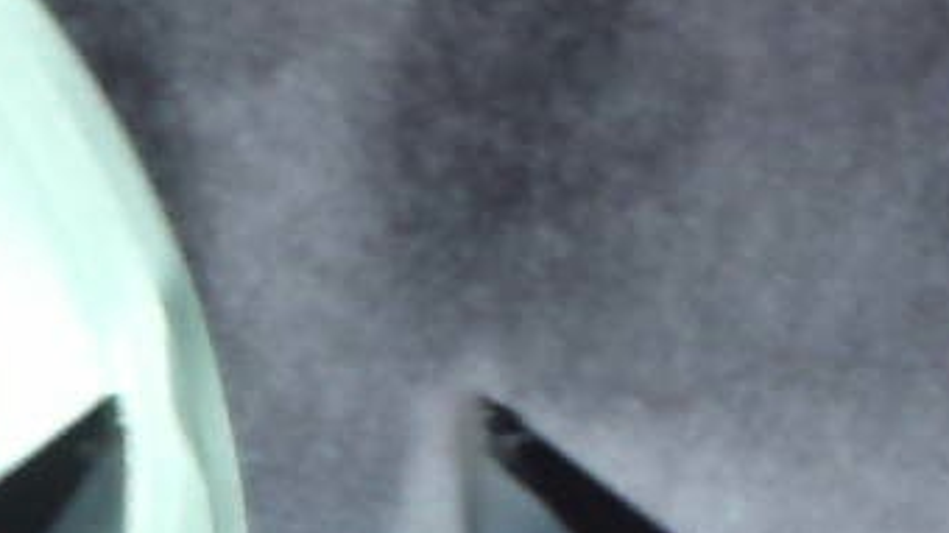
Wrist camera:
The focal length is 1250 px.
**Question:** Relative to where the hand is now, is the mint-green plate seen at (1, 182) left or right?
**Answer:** left

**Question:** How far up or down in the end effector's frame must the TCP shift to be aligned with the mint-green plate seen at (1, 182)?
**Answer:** 22 mm up

